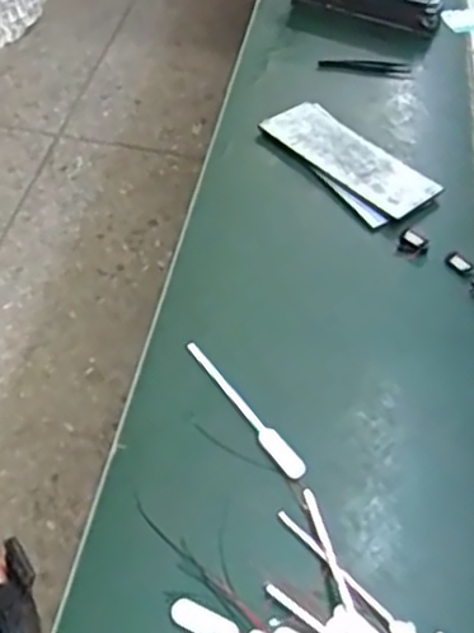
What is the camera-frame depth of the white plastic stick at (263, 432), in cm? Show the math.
Opposite edges: (186, 346), (302, 477)
Physical span across the line of sight ≈ 14.0 cm
Apparent span = √((302 − 186)² + (477 − 346)²) = 175 px
Focal length ≈ 810 px
Depth = focal length × physical span ÷ apparent span = 810 × 14.0 ÷ 175 = 64.8 cm
